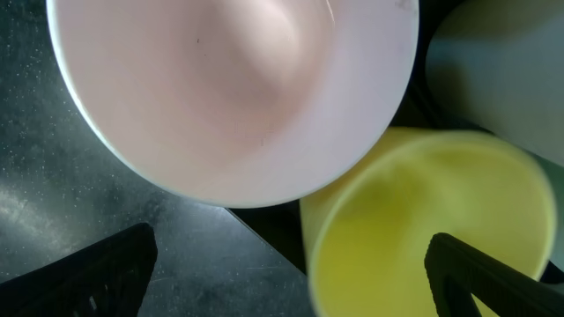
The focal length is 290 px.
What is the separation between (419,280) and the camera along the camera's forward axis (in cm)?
13.0

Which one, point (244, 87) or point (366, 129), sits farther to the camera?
point (244, 87)

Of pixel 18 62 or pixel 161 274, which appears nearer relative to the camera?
pixel 18 62

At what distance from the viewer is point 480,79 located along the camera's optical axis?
0.113 m

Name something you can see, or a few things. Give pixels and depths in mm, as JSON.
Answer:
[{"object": "pale pink cup", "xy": [238, 79], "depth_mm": 135}]

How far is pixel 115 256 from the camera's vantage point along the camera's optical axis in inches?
2.97

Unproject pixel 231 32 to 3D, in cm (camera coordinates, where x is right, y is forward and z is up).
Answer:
(-2.0, 13.0, 5.8)

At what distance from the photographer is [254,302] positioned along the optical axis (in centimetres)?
19.3

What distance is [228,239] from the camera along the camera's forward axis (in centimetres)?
17.6

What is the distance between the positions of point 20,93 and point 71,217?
0.224 feet

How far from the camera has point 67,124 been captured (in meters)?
0.142

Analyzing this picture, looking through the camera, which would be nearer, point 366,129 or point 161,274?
point 366,129

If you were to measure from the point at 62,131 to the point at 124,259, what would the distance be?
0.328ft

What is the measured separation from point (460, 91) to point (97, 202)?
19.2 cm

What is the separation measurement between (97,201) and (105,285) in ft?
0.333

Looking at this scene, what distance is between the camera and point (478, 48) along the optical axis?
11.3 cm

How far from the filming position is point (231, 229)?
17.4 centimetres

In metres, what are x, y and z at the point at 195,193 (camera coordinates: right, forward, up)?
(-0.020, 0.070, -0.008)
